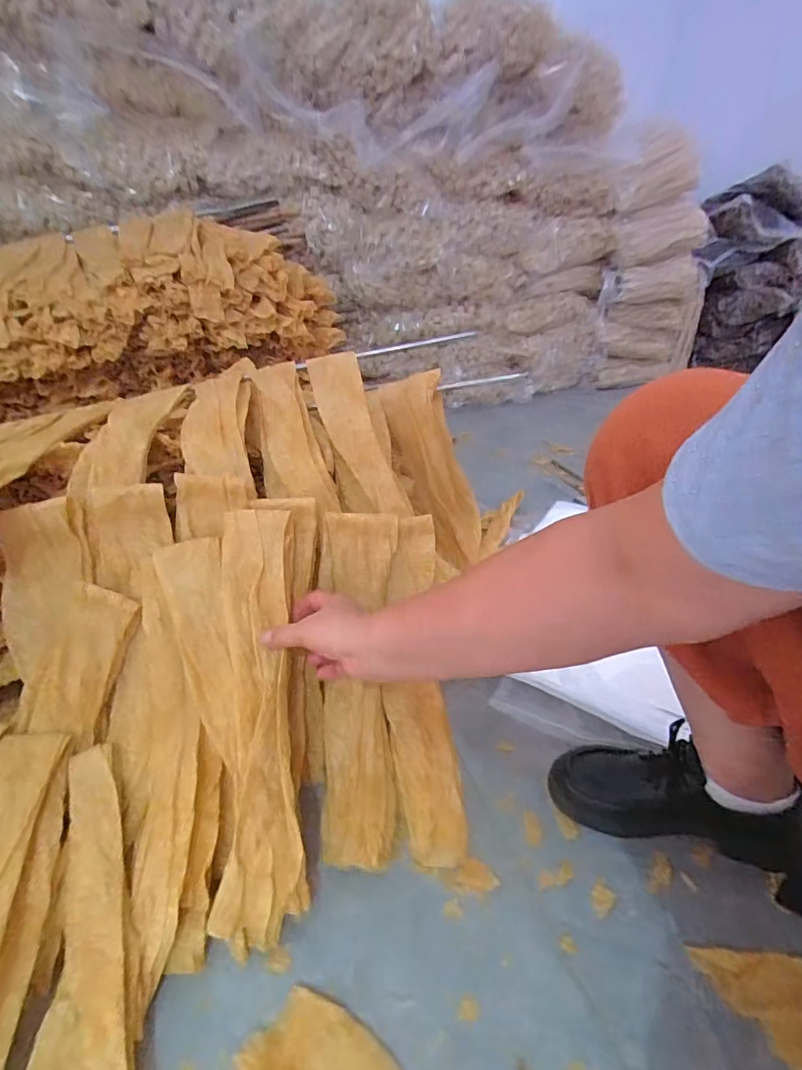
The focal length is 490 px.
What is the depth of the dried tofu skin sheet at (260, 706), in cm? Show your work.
Opposite edges: (274, 511), (257, 951)
True size ≈ 42.5 cm
Size in pixels = √((274 - 257)² + (951 - 511)²) = 440 px
Depth = focal length · true size / size in pixels = 490 · 42.5 / 440 = 47.3 cm
